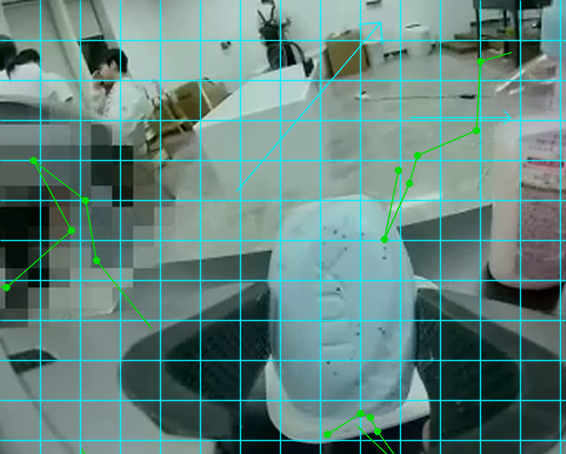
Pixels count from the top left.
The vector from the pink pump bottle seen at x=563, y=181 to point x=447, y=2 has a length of 5.40 m.
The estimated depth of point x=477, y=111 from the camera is 1.61 m.
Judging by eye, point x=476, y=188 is 1.13 m from the camera.
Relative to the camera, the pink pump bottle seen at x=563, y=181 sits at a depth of 0.08 m.
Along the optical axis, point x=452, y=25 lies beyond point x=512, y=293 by 3.02 m.
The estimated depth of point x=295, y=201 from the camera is 1.66 m.
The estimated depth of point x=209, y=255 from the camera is 1.60 m.
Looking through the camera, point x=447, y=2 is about 2.91 m away.
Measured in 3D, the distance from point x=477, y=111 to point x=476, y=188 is 1.03 m.
